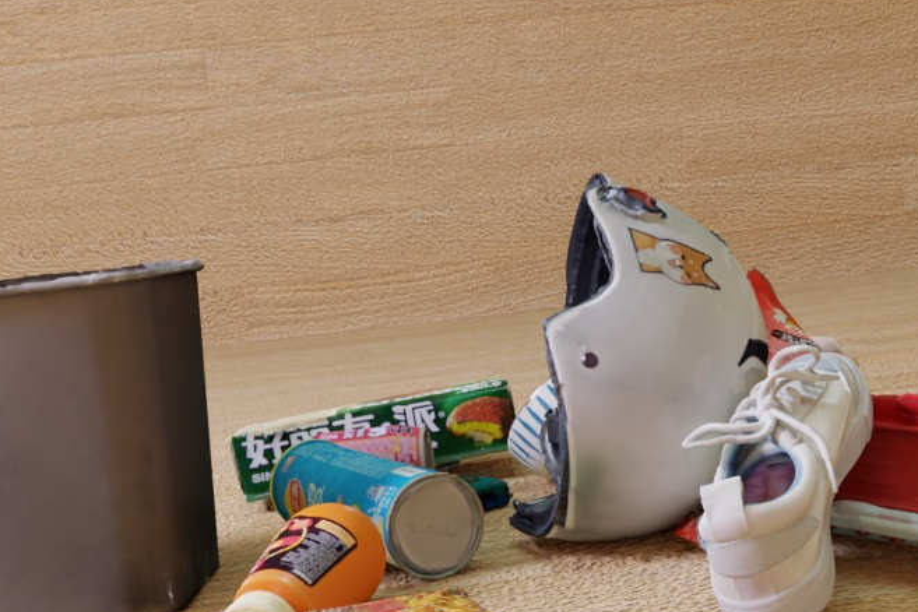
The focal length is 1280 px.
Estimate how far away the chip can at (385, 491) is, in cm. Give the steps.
Edges: (280, 458), (479, 544)
Actual size across the line of sight ≈ 15.1 cm
Size in the image = √((479 - 280)² + (544 - 458)²) = 217 px
Depth = focal length · actual size / size in the image = 1280 · 15.1 / 217 = 89.1 cm
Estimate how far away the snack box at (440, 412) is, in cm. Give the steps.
Edges: (236, 465), (515, 412)
Actual size across the line of sight ≈ 25.0 cm
Size in the image = √((515 - 236)² + (465 - 412)²) = 284 px
Depth = focal length · actual size / size in the image = 1280 · 25.0 / 284 = 112.7 cm
